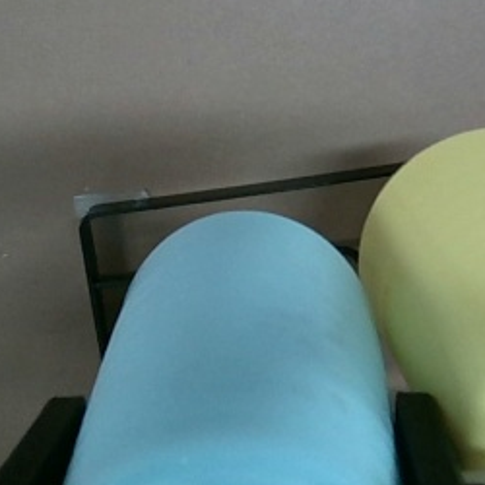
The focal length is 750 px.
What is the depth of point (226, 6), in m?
0.28
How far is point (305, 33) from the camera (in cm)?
28.0
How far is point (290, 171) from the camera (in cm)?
28.7
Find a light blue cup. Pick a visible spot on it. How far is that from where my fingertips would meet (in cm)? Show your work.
Where the fingertips would meet: at (242, 426), depth ~ 16.4 cm
Light blue cup: at (233, 468), depth ~ 10.8 cm
Ahead = object depth - fingertip depth = 10.8 - 16.4 = -5.6 cm
Right of the fingertips ~ 0.2 cm
Down from the fingertips ~ -1.5 cm
Total distance = sqrt(ahead**2 + right**2 + down**2) = sqrt((-5.6)**2 + 0.2**2 + (-1.5)**2) = 5.8 cm
